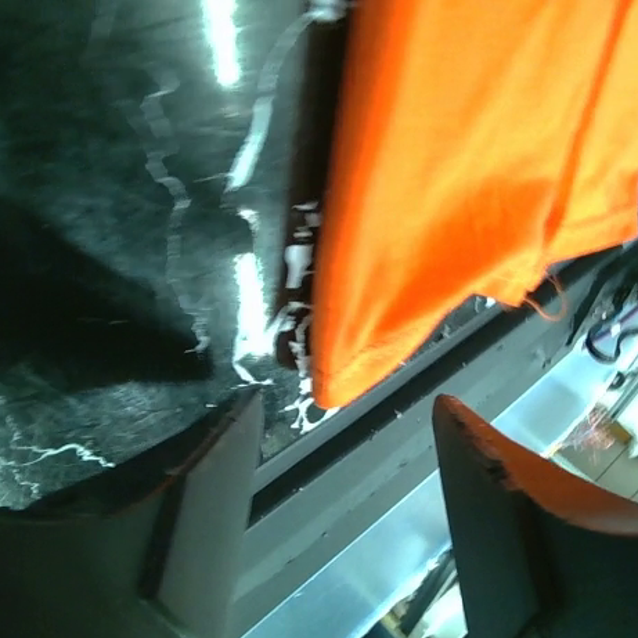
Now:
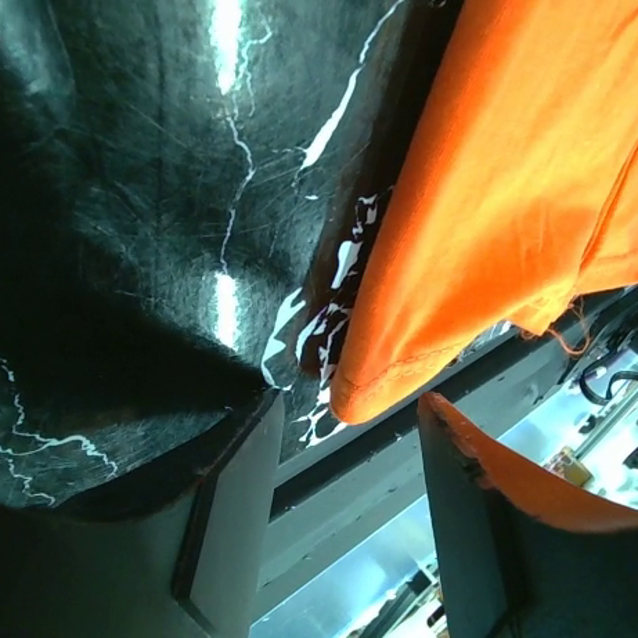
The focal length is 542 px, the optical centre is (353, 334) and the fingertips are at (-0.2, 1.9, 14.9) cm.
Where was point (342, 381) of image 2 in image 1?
[315, 371]
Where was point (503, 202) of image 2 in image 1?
[450, 187]
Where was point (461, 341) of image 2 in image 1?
[427, 321]
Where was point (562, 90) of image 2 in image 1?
[487, 76]
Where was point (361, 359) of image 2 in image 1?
[328, 350]
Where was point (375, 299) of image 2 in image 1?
[328, 296]
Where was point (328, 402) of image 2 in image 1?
[311, 390]
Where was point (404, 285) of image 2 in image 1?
[355, 280]
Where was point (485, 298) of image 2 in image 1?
[445, 278]
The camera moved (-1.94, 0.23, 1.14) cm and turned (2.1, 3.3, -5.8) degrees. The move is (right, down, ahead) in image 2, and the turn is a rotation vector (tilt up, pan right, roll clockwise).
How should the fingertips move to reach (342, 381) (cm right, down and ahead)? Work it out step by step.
In image 1: (315, 371)
Lens distortion: small
With the camera's turn undone = (315, 371) rotated by (-2.1, -3.3, 5.8) degrees = (279, 386)
Parallax in x = 279 - 342 = -63 px
Pixels from centre = 279 - 353 = -74 px
Depth = (focal length × move right - pixels from centre × move ahead) / parallax = (542 × (-1.94) - (-74) × 1.14) / (-63) = (-1051.48 - (-84.36)) / (-63) = -967.12 / (-63) = 15.4 cm
Right of the camera = (x - centre x) × depth / focal length = (342 - 353) × 15.4 / 542 = -0.3 cm
Down from the camera = (y - centre y) × depth / focal length = (381 - 334) × 15.4 / 542 = 1.3 cm
From the fingertips = (right, down, depth) - fingertips = (-0.3, 1.3, 15.4) - (-0.2, 1.9, 14.9) = (-0.1, -0.6, 0.5) cm
Would the fingertips close on that exact spot? maybe
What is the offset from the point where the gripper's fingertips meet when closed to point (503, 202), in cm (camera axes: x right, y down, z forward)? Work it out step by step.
In image 1: (450, 187)
Lens distortion: small
With the camera's turn undone = (450, 187) rotated by (-2.1, -3.3, 5.8) degrees = (430, 218)
Parallax in x = 430 - 503 = -73 px
Pixels from centre = 430 - 353 = 77 px
Depth = (focal length × move right - pixels from centre × move ahead) / parallax = (542 × (-1.94) - 77 × 1.14) / (-73) = (-1051.48 - 87.78) / (-73) = -1139.26 / (-73) = 15.6 cm
Right of the camera = (x - centre x) × depth / focal length = (503 - 353) × 15.6 / 542 = 4.3 cm
Down from the camera = (y - centre y) × depth / focal length = (202 - 334) × 15.6 / 542 = -3.8 cm
From the fingertips = (right, down, depth) - fingertips = (4.3, -3.8, 15.6) - (-0.2, 1.9, 14.9) = (4.5, -5.7, 0.7) cm
Would the fingertips close on that exact spot? no
